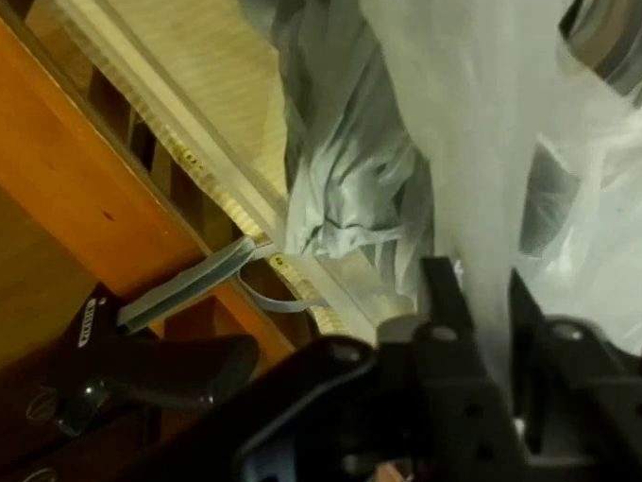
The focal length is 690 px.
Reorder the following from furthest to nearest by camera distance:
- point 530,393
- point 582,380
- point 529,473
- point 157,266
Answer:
point 157,266 → point 530,393 → point 582,380 → point 529,473

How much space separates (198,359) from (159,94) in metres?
0.210

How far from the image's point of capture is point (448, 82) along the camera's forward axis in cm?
15.4

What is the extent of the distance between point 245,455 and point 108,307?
37.5cm

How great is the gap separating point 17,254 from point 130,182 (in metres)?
1.233

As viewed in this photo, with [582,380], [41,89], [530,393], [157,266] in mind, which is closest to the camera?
[582,380]

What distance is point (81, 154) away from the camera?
0.383 m

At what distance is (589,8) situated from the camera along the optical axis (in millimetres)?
215

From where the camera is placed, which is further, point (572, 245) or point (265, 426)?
point (572, 245)

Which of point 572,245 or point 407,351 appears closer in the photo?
point 407,351

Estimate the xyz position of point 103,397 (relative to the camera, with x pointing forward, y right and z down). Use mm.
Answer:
(409, -125, 90)

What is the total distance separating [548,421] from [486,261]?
0.040m

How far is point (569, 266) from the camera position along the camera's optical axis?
0.692 feet

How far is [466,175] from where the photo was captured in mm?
152

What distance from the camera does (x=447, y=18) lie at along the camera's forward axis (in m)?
0.152

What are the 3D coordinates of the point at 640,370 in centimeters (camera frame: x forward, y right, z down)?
(12.1, 5.7, 2.3)

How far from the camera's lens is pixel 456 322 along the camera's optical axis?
0.133 meters

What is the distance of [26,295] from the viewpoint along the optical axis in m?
1.582

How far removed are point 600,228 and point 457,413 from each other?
0.140m

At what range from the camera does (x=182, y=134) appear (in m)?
0.205

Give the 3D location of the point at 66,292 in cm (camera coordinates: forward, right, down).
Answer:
(158.9, -57.2, 11.5)

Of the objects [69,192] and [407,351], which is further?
[69,192]

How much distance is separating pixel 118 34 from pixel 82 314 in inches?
12.54
